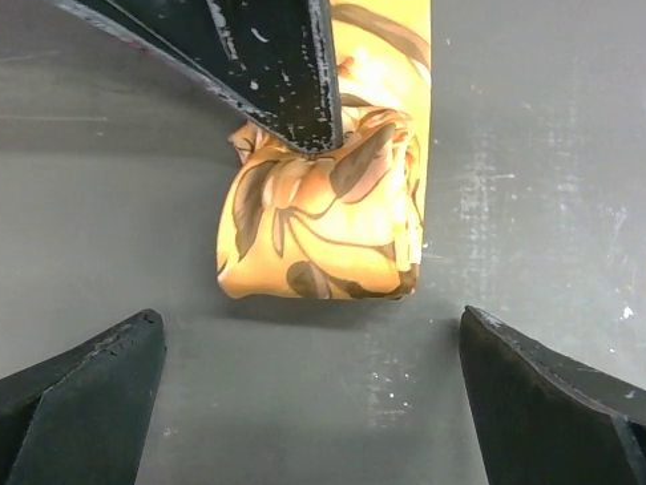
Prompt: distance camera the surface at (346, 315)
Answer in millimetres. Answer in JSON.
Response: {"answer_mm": 151}

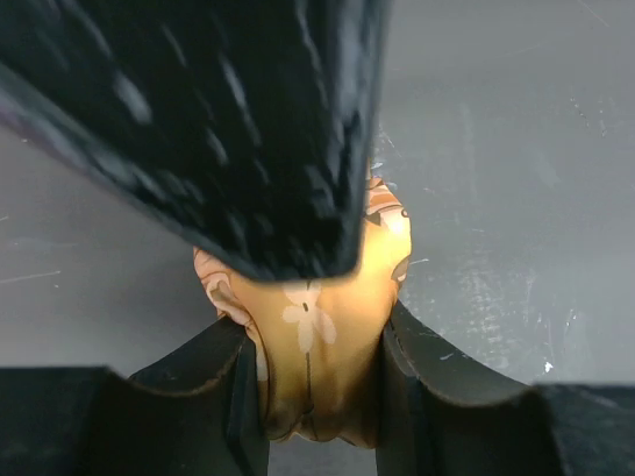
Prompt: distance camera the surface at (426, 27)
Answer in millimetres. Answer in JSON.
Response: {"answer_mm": 153}

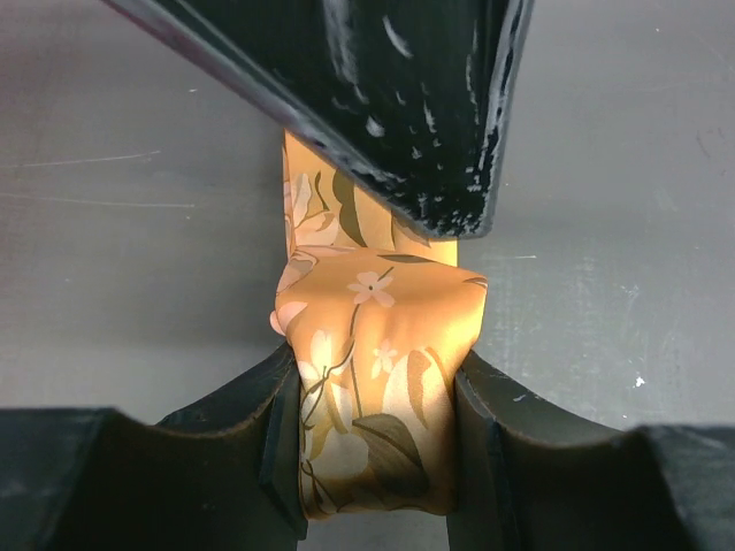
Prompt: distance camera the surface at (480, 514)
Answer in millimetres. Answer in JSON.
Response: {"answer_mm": 73}

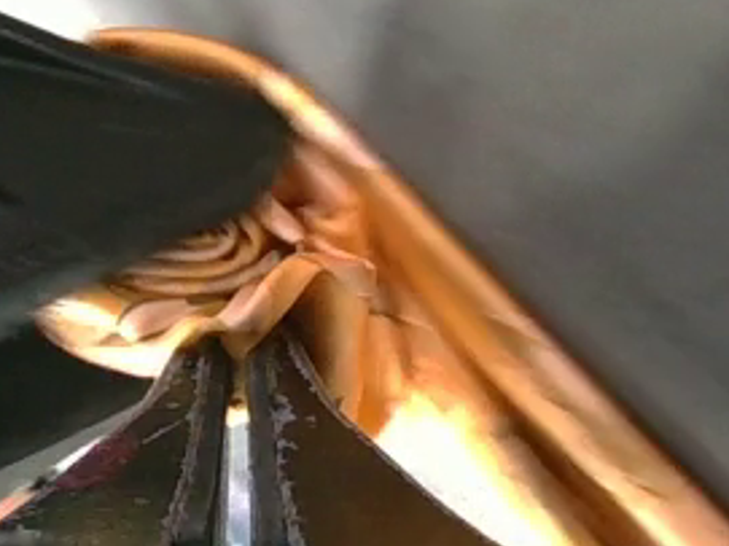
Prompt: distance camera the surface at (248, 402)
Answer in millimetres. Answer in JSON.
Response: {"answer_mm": 115}

